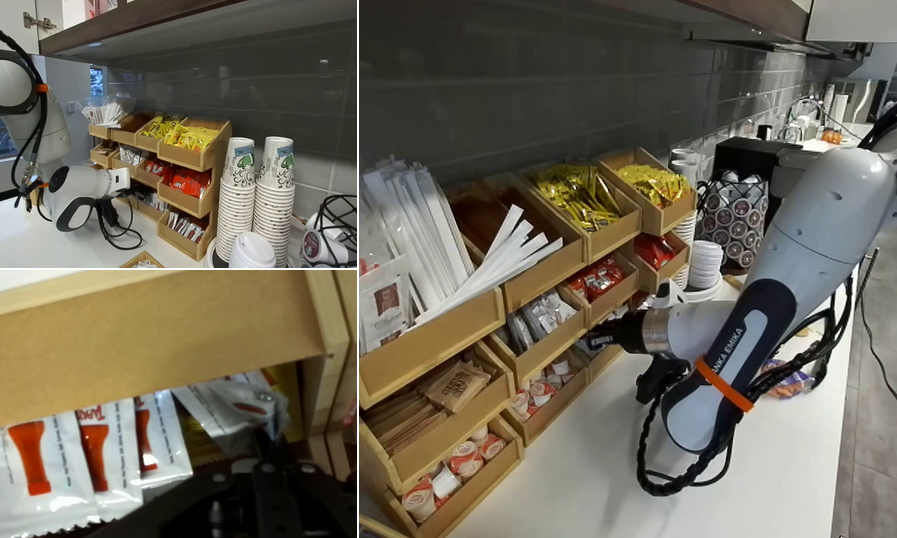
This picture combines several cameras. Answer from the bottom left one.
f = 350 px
<question>Tell me how far it is between the tomato sauce pack located at (249, 407) and the others located at (114, 460).
a) 243 mm b) 60 mm c) 487 mm d) 121 mm</question>
<answer>b) 60 mm</answer>
<question>i need the depth for the others located at (114, 460)
a) 69 mm b) 287 mm c) 34 mm d) 141 mm</question>
<answer>d) 141 mm</answer>
<question>what depth is the bin located at (123, 341) at
a) 131 mm b) 64 mm</question>
<answer>a) 131 mm</answer>
<question>Straight-line distance, the spot at (11, 537) to the bin located at (123, 341)?
a) 88 mm b) 178 mm</question>
<answer>a) 88 mm</answer>
<question>Compared with the spot at (61, 397), is the spot at (306, 440) farther from the camera?
a) Yes b) No</question>
<answer>a) Yes</answer>
